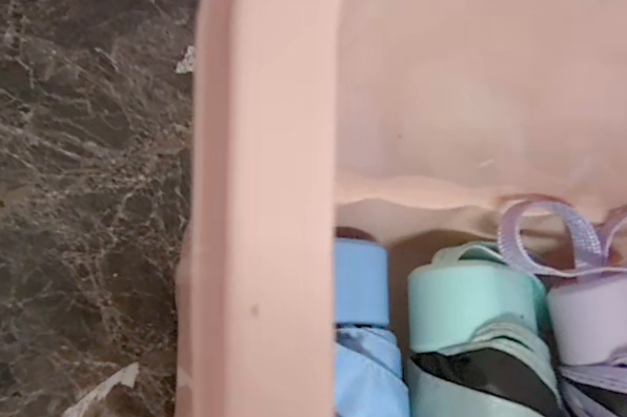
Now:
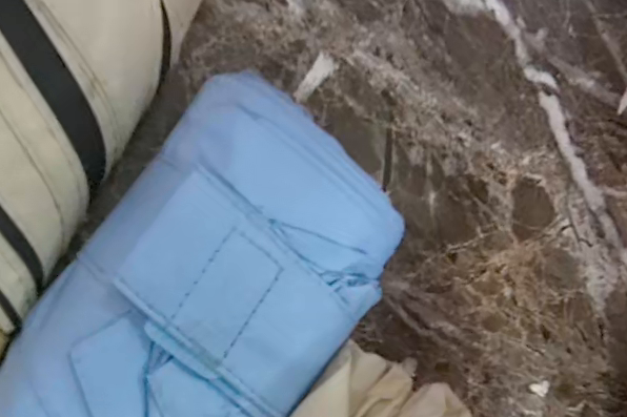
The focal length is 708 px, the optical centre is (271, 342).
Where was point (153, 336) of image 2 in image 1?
out of view
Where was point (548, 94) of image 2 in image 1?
out of view
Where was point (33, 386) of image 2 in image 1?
out of view
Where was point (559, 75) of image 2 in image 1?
out of view
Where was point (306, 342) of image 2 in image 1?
out of view
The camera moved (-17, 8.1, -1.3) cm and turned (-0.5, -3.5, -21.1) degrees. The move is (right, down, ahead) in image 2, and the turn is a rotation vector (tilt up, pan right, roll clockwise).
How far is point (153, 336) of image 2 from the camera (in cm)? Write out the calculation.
Same point in image 1: out of view, so can't triangulate
Estimated depth ≈ 14.5 cm
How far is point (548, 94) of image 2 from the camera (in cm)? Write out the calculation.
Same point in image 1: out of view, so can't triangulate
Estimated depth ≈ 21.3 cm
